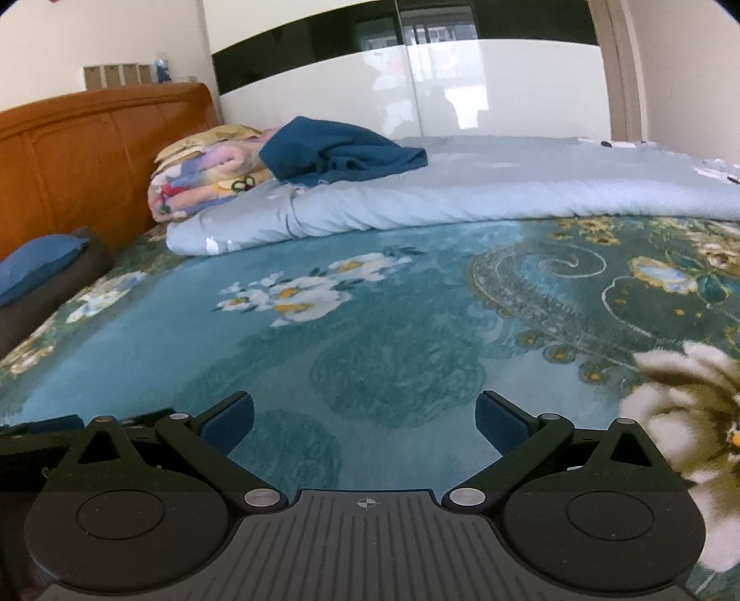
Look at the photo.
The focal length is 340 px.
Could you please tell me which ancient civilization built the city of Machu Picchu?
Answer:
The Inca
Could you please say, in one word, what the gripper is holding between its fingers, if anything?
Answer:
Nothing
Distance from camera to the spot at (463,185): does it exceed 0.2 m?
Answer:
Yes.
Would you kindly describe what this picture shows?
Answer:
A black two-fingered gripper is positioned over a bed with a teal floral cover, with folded bedding and a glossy white and black cabinet in the background.
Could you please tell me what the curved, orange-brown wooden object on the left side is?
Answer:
It is the headboard of a bed.
